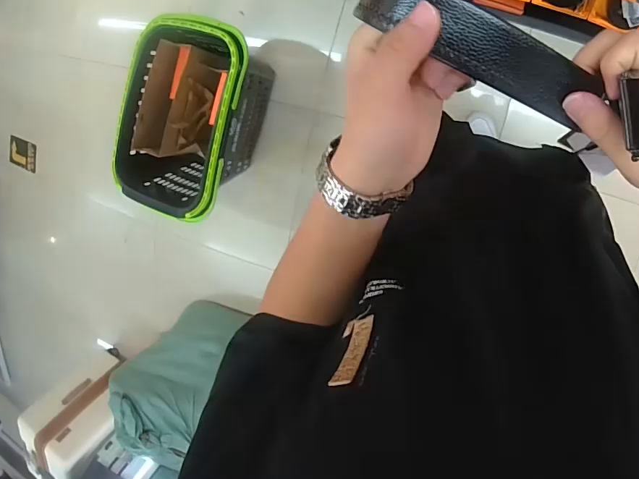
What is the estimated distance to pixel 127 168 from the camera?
125.3 centimetres

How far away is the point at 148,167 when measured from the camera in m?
1.333

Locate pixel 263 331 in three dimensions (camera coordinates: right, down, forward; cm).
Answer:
(-5.0, 7.7, 37.3)

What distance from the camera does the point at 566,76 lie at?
201 millimetres

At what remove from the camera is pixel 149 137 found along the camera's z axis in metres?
1.139

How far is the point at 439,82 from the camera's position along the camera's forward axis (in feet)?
0.735

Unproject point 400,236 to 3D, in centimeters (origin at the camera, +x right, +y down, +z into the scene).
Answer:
(6.5, -0.3, 35.9)

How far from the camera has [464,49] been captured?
0.201m

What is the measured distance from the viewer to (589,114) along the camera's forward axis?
0.200m

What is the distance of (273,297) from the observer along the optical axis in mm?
385

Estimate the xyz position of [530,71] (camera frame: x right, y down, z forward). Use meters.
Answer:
(0.106, -0.088, 0.201)

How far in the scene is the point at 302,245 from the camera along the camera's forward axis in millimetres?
342
